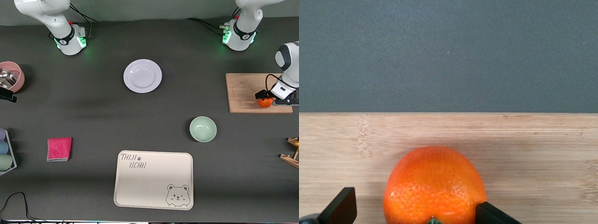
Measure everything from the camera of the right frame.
the orange at (434, 198) distance (gripper tips): 4.3 cm
